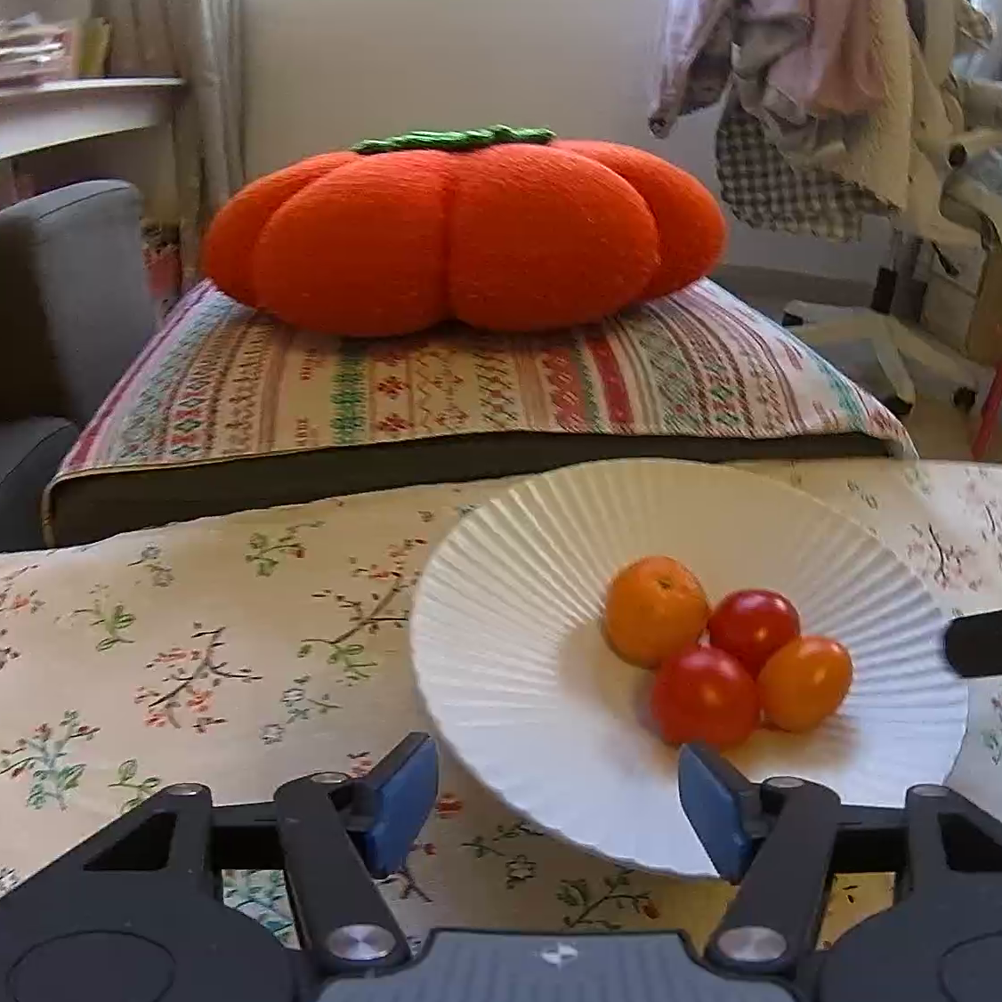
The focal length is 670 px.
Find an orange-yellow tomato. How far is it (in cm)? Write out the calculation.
Location: (805, 683)
Edges: (775, 729), (830, 639)
Span in pixels = √((830 - 775)² + (729 - 639)²) = 105 px
Physical span ≈ 3.7 cm
Depth = focal length · physical span / span in pixels = 670 · 3.7 / 105 = 23.6 cm
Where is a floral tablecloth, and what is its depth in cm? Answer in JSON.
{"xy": [133, 666], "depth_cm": 24.1}
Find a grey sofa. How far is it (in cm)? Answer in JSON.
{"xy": [27, 301], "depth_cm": 32.8}
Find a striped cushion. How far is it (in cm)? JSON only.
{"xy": [489, 390], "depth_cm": 35.0}
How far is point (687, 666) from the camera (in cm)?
22.3
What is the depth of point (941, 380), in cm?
139.2
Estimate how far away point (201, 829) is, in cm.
7.9
